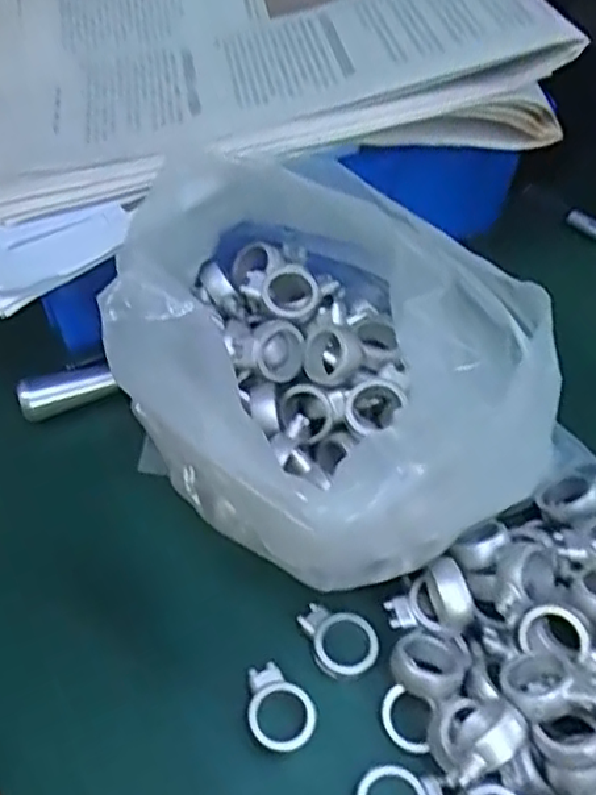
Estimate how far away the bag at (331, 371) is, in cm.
33.1
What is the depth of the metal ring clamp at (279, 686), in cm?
30.4
